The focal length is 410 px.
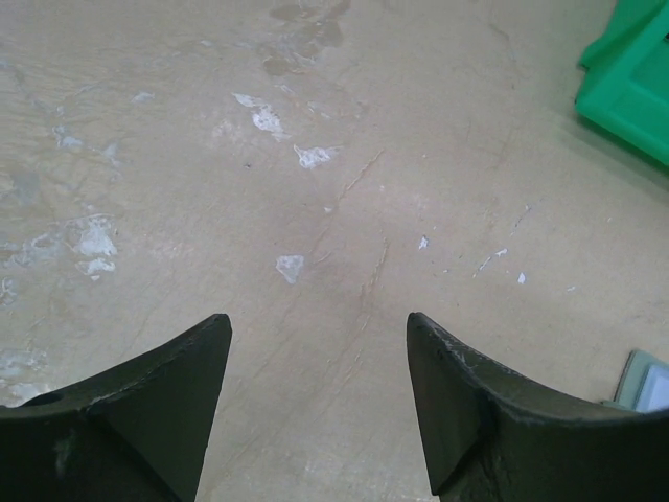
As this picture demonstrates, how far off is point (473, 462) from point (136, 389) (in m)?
0.068

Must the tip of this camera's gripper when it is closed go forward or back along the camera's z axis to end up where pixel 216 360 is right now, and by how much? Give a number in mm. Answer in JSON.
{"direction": "back", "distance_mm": 18}

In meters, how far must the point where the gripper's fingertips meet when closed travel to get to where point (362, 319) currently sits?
0.103

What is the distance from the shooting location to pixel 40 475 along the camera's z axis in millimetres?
54

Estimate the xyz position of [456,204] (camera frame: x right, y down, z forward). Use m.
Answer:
(0.076, -0.033, 0.265)

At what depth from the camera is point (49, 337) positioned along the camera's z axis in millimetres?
220

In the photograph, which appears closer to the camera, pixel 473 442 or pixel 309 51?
pixel 473 442

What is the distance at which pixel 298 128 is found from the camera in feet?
0.832

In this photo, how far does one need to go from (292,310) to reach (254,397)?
5.4cm

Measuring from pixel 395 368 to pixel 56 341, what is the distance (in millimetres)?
192

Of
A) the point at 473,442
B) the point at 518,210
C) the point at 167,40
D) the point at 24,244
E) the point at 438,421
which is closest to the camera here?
the point at 473,442

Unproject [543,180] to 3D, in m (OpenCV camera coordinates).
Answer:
(0.139, -0.051, 0.277)

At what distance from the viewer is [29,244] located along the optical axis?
223 millimetres

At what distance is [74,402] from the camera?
0.229ft

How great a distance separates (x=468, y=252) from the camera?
0.263m

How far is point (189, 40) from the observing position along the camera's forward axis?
9.77 inches

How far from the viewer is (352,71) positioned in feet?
0.863

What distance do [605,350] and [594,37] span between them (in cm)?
22.7

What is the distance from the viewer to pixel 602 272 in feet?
0.910

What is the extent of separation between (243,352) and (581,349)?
0.722 ft

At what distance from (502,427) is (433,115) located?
0.783ft

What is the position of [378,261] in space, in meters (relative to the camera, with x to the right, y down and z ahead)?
(0.024, 0.005, 0.253)

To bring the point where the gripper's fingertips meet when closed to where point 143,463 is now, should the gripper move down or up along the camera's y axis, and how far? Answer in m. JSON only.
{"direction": "down", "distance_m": 0.017}

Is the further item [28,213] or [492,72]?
[492,72]

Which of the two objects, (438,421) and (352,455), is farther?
(352,455)

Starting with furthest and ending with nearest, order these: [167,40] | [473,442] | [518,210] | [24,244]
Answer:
[518,210] → [167,40] → [24,244] → [473,442]

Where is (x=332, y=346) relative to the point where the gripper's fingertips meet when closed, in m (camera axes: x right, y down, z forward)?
(0.004, 0.030, 0.095)
